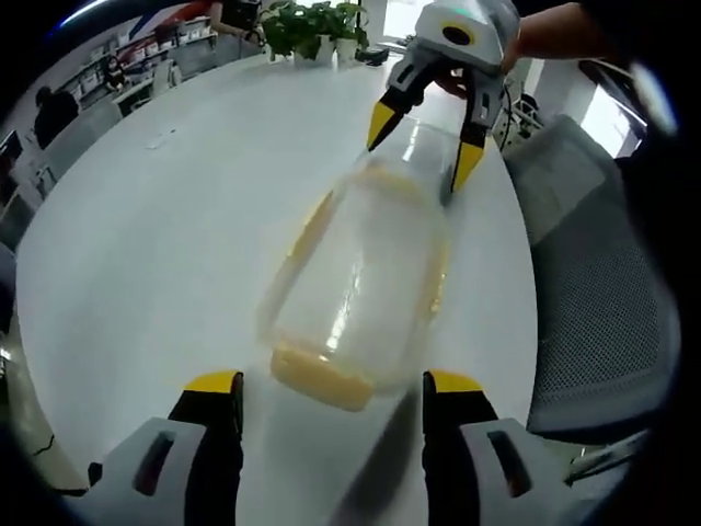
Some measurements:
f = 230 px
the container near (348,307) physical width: 11.9 cm
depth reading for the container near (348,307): 15.7 cm
